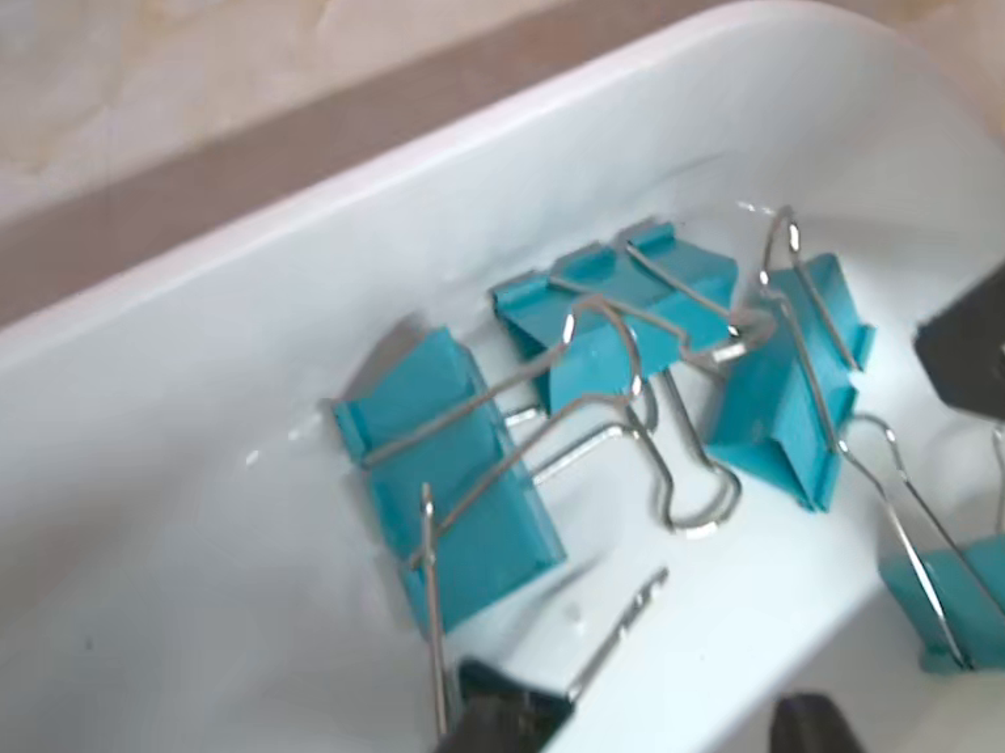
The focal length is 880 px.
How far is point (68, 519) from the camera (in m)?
0.159
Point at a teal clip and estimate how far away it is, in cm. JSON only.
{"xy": [454, 455], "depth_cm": 18.5}
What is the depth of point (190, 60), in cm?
22.2
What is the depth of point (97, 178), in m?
0.204
